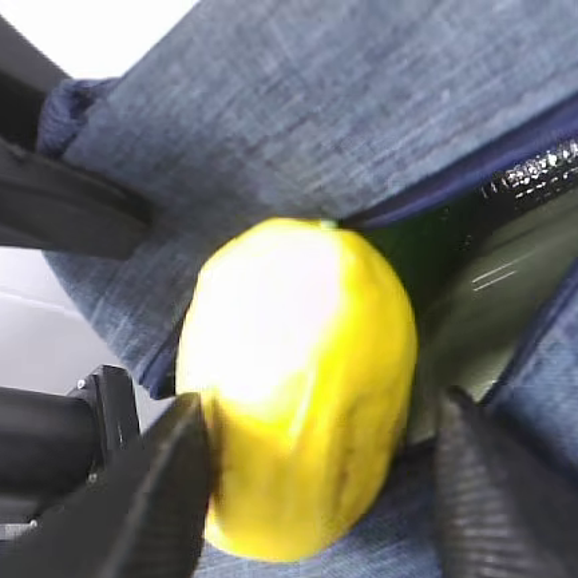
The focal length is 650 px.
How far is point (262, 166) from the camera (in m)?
0.105
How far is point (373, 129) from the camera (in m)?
0.094
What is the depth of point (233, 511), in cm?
11.5
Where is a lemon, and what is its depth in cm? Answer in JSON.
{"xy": [299, 344], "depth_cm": 10.4}
